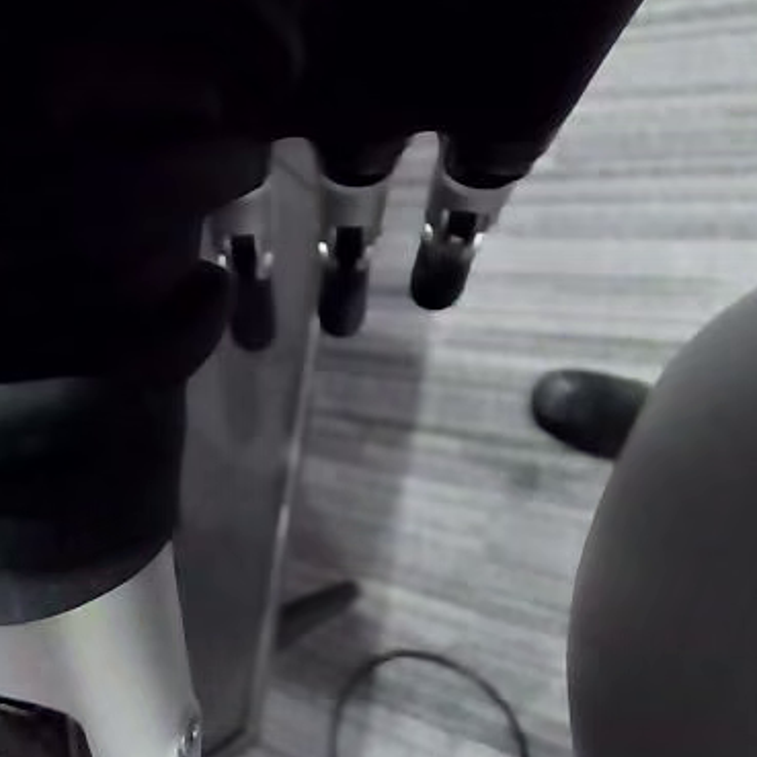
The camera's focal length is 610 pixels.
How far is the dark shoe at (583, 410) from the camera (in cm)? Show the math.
True size ≈ 6.7 cm
Endpoints: (572, 446), (596, 374)
Apparent size = √((596 − 572)² + (446 − 374)²) = 76 px
Depth = focal length × true size ÷ apparent size = 610 × 6.7 ÷ 76 = 53.8 cm
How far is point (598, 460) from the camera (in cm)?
54.5
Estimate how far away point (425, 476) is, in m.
0.61
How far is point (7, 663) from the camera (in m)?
0.07
